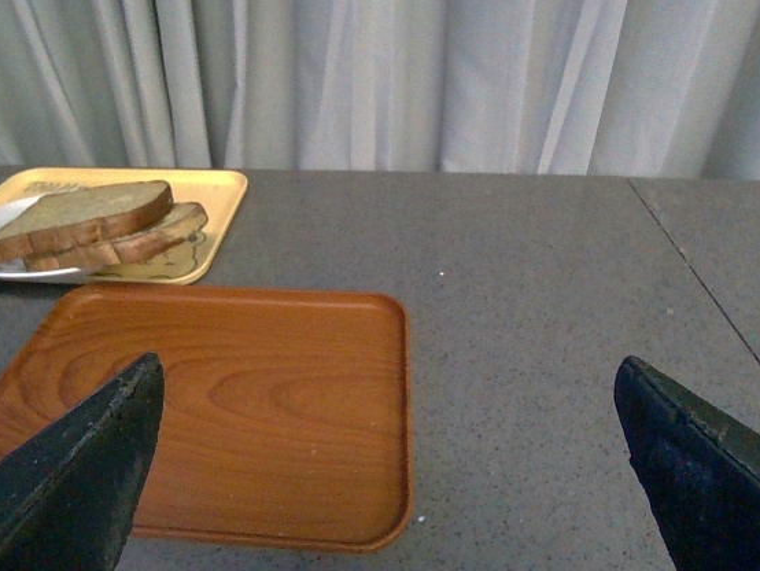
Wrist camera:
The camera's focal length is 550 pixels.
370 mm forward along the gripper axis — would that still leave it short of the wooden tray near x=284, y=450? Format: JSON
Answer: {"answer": false}
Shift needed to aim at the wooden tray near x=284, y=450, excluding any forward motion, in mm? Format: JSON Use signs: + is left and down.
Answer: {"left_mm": 48, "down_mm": 228}
